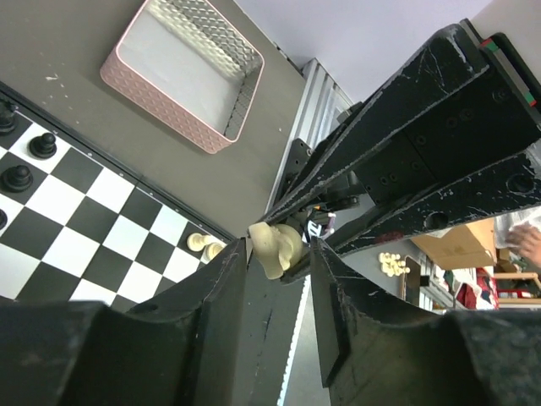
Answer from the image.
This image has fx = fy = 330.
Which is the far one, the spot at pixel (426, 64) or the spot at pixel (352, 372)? In terms of distance to the camera, between the spot at pixel (426, 64) and the spot at pixel (352, 372) the larger belongs to the spot at pixel (426, 64).
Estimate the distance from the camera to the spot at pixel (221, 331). The spot at pixel (221, 331) is at a depth of 3.4 in.
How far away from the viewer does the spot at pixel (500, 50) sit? The picture puts the spot at pixel (500, 50) at a depth of 4.8 in.
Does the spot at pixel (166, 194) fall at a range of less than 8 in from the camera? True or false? False.
